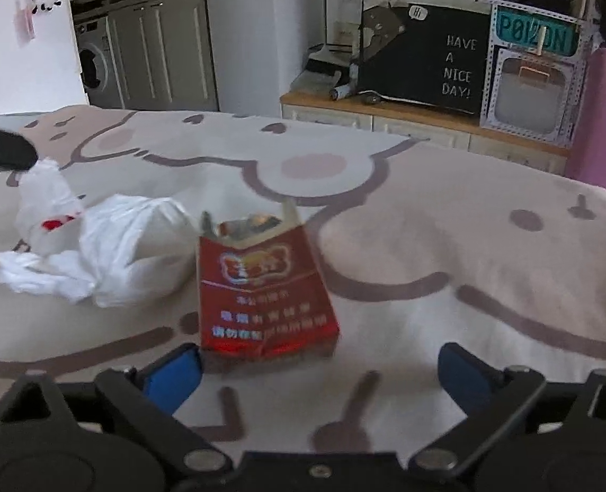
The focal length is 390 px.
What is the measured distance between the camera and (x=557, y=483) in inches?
1.70

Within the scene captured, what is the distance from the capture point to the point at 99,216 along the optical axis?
17.8 centimetres

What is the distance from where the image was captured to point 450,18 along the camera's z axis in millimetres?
1425

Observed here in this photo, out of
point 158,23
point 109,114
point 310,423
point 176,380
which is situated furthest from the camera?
point 158,23

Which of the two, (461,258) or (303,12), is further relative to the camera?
(303,12)

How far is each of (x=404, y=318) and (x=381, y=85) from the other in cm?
183.6

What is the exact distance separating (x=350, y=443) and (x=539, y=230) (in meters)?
0.183

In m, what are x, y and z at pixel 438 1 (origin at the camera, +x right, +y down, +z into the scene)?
(0.575, -1.070, 1.412)

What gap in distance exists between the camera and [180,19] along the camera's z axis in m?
1.958

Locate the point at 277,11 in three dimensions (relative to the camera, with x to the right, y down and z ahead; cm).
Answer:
(-14.1, -117.0, 172.3)

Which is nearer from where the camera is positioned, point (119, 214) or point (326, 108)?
point (119, 214)

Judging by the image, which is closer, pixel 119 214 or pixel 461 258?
pixel 119 214

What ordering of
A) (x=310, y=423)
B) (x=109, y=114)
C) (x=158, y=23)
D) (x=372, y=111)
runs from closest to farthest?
(x=310, y=423), (x=109, y=114), (x=372, y=111), (x=158, y=23)

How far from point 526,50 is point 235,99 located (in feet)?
5.059

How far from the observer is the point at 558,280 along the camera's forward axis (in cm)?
18.7

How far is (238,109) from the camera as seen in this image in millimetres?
2161

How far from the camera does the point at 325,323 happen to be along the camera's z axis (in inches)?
6.05

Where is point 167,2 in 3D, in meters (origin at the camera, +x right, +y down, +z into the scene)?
(-0.821, -1.437, 1.918)

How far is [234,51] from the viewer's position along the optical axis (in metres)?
1.934

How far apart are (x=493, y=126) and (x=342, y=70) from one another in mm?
873

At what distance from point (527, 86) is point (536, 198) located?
4.903 ft

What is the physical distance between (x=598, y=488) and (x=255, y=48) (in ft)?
7.027

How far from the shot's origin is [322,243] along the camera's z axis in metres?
0.227
